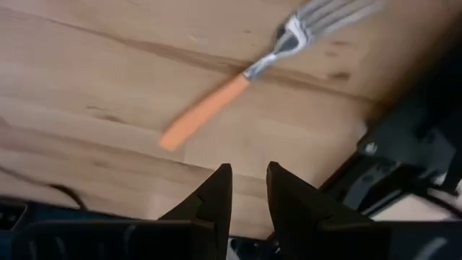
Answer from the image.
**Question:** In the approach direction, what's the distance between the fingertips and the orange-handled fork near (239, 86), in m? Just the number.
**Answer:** 0.085

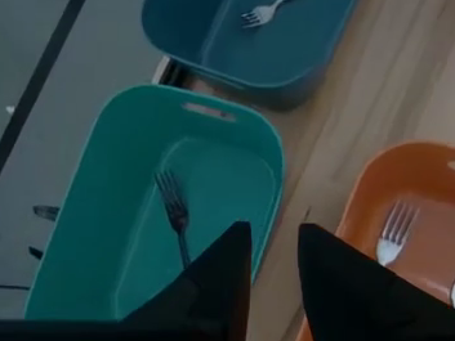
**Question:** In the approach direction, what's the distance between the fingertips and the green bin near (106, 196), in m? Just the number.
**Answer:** 0.297

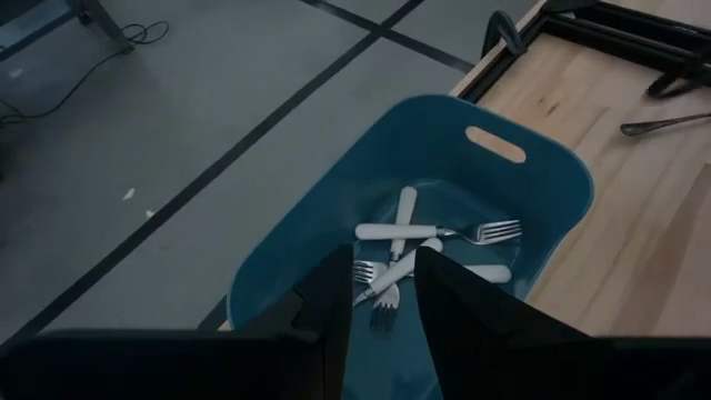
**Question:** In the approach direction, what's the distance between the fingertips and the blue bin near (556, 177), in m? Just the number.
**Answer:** 0.204

